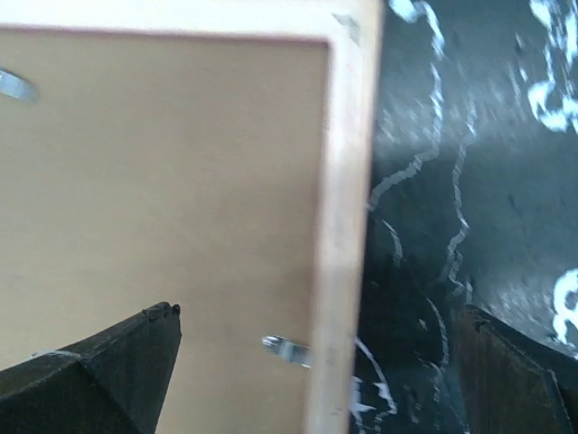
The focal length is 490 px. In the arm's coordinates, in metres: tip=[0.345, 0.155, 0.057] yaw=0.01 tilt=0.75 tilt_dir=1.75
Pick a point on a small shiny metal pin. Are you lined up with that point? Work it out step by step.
Small shiny metal pin: at (16, 88)
Going straight down, the gripper lands at: (333, 288)
Gap right in the image ≈ -0.122 m
Gap up in the image ≈ 0.078 m
Image right, in the arm's axes = (cos(yaw), sin(yaw)) = (cos(0.01), sin(0.01)) = (1.000, 0.010)
Image up, in the arm's axes = (-sin(yaw), cos(yaw)) = (-0.010, 1.000)
Move = gap right × image right + gap up × image up = -0.122 × (1.000, 0.010) + 0.078 × (-0.010, 1.000) = (-0.123, 0.077) m
Goal = tip + move = (0.345, 0.155) + (-0.123, 0.077) = (0.222, 0.232) m
Distance to move = √((-0.123)² + 0.077²) = 0.145 m
Lined up (within 0.02 m)? 0.145 ≥ 0.02, so no
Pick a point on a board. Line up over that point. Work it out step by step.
Board: at (106, 196)
Going straight down, the gripper lands at: (333, 288)
Gap right in the image ≈ -0.091 m
Gap up in the image ≈ 0.036 m
Image right, in the arm's axes = (cos(yaw), sin(yaw)) = (cos(0.01), sin(0.01)) = (1.000, 0.010)
Image up, in the arm's axes = (-sin(yaw), cos(yaw)) = (-0.010, 1.000)
Move = gap right × image right + gap up × image up = -0.091 × (1.000, 0.010) + 0.036 × (-0.010, 1.000) = (-0.091, 0.035) m
Goal = tip + move = (0.345, 0.155) + (-0.091, 0.035) = (0.254, 0.190) m
Distance to move = √((-0.091)² + 0.035²) = 0.097 m
Lined up to begin with (within 0.02 m)? 0.097 ≥ 0.02, so no
